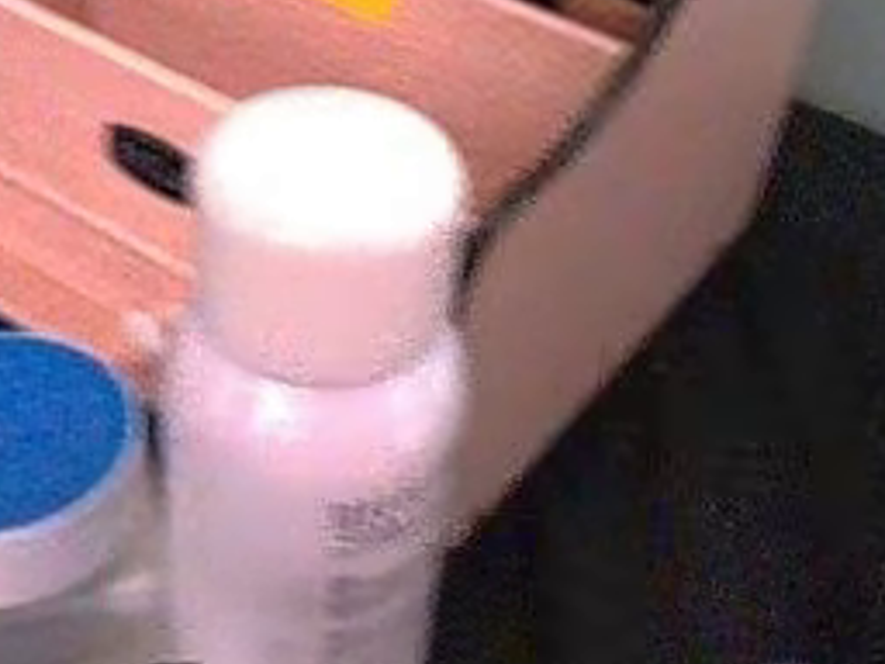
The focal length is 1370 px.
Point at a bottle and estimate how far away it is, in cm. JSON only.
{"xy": [312, 371], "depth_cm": 17.7}
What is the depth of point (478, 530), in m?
0.319
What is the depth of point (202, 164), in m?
0.175
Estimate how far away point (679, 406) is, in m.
0.358
